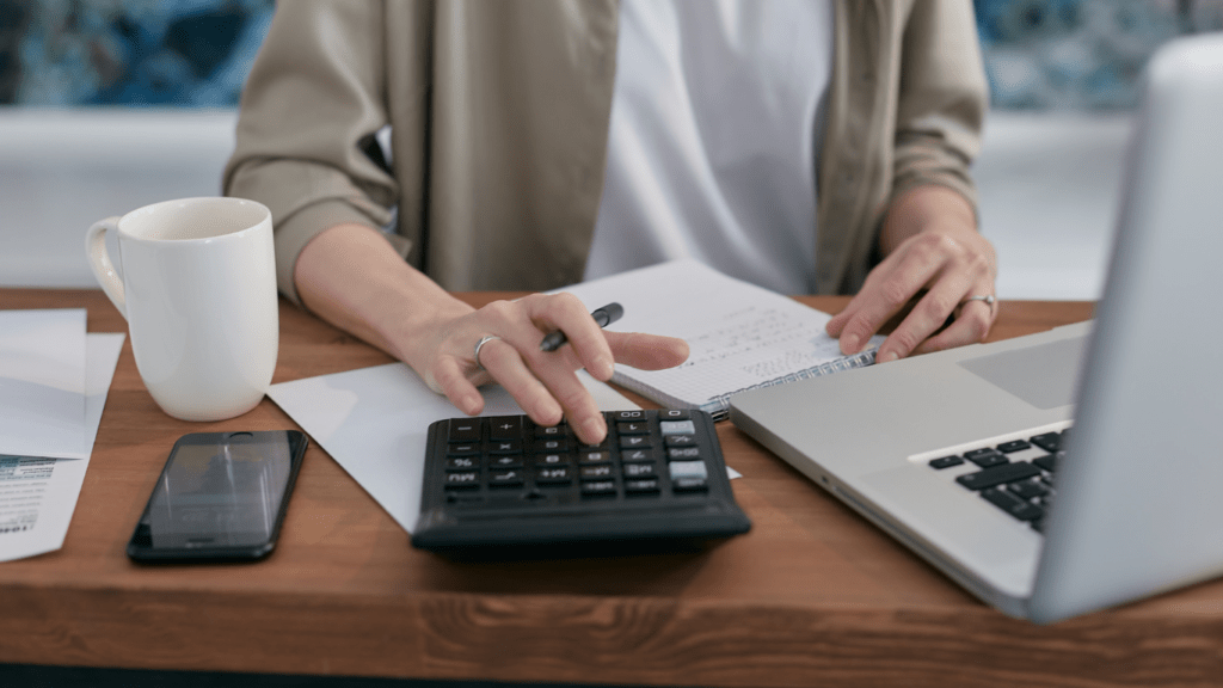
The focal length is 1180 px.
Before I do anything, I need to know how wide the black smartphone at (219, 497) is.
a) 6.5 centimeters b) 2.3 centimeters c) 11.1 centimeters d) 3.8 centimeters
a) 6.5 centimeters
Actual length of the white ceramic mug at (196, 300), please.
a) 16.6 centimeters b) 11.4 centimeters
b) 11.4 centimeters
Checking: how far is the black smartphone at (219, 497) from my camera right now?
a) 53.6 centimeters b) 112.4 centimeters c) 25.6 centimeters
a) 53.6 centimeters
How much jaw opening does the white ceramic mug at (196, 300) require?
a) 7.8 centimeters b) 3.9 centimeters c) 11.0 centimeters d) 5.5 centimeters
a) 7.8 centimeters
Distance between the black pen at (598, 317) and the black calculator at (573, 483) please
a) 15.9 centimeters b) 34.7 centimeters c) 165.8 centimeters d) 75.8 centimeters
a) 15.9 centimeters
need width of the black pen at (598, 317)
0.8 centimeters
